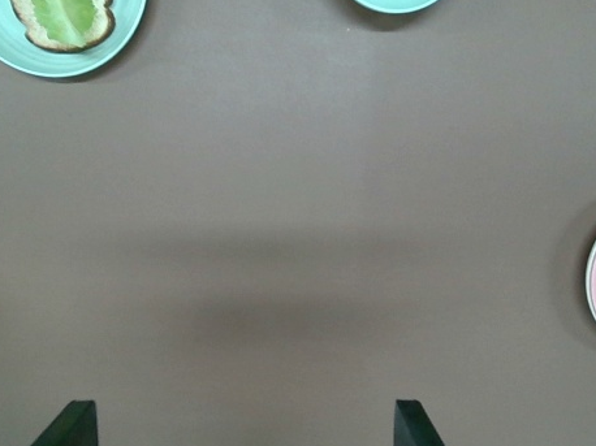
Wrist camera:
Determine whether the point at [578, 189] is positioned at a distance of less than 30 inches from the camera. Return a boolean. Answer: true
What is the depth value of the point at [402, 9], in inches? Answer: 19.0 inches
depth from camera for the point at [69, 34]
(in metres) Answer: 0.471 metres
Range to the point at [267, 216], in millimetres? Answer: 561 millimetres
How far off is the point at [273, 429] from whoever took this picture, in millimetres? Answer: 608 millimetres
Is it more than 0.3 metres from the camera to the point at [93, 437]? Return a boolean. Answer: false
